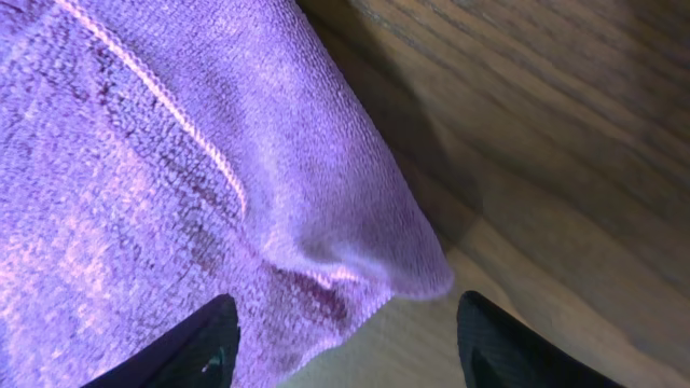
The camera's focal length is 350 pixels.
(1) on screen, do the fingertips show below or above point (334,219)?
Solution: below
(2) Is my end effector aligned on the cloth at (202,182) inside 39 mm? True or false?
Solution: false
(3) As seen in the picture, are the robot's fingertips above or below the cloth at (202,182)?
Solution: below
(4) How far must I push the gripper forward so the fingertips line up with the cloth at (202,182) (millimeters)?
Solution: 49 mm
